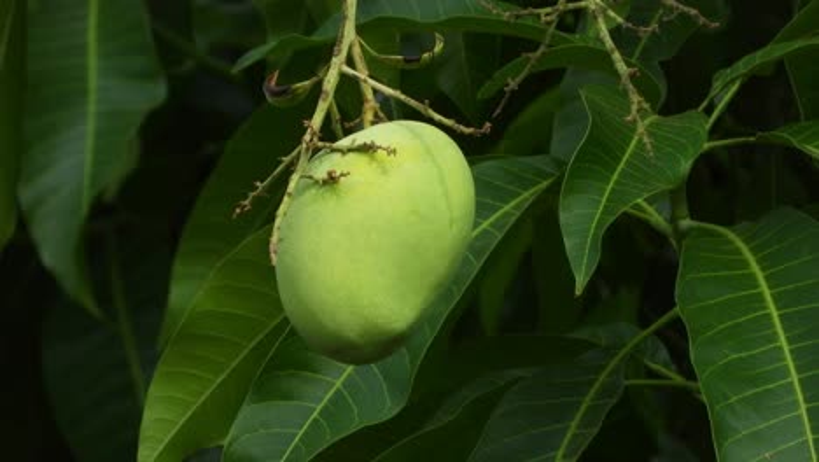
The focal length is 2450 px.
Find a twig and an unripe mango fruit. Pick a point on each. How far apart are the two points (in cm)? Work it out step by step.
Twig: pixel (417, 105), depth ≈ 101.5 cm
Unripe mango fruit: pixel (373, 238), depth ≈ 96.6 cm
Gap across the image ≈ 5.8 cm
Depth gap = 101.5 - 96.6 = 4.9 cm
Straight-line distance = √(gap across the image² + depth gap²) = √(5.8² + 4.9²) = 7.6 cm
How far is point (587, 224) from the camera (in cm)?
113.2
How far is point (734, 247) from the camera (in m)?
1.264
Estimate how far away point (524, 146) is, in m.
1.504
